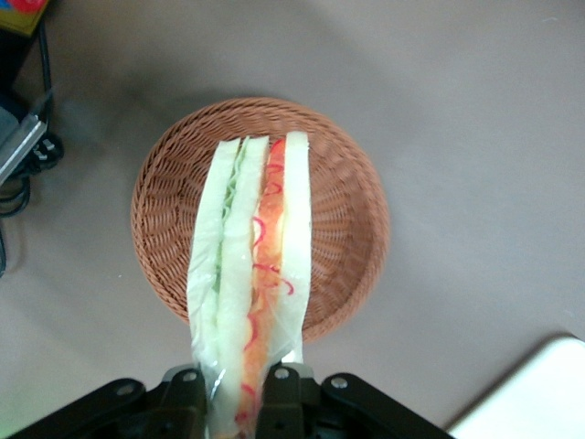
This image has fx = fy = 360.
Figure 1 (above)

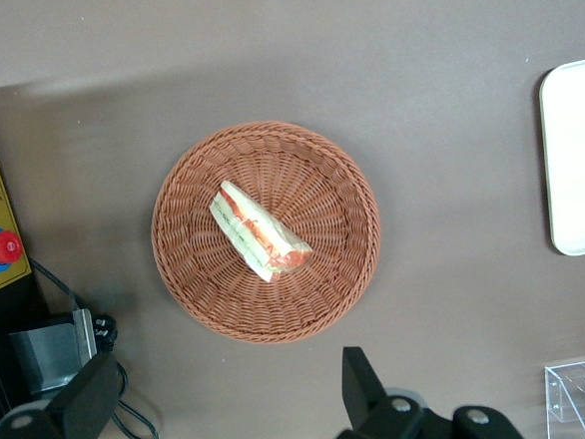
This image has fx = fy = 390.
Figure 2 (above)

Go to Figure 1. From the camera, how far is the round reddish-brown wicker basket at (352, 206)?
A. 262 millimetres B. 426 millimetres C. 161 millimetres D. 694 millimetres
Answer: B
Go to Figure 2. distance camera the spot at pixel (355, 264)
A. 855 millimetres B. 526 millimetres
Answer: B
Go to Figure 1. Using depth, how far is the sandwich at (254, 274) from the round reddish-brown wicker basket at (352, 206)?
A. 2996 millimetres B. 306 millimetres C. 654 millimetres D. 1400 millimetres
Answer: B
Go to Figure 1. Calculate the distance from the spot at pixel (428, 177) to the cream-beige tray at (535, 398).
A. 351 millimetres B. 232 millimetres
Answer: A
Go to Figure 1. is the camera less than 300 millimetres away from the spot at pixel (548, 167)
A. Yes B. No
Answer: B
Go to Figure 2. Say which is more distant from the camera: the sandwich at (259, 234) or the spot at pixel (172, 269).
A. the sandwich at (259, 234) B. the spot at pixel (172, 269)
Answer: B
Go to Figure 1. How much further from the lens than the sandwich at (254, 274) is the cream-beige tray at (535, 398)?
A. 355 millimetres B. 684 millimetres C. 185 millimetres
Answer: A
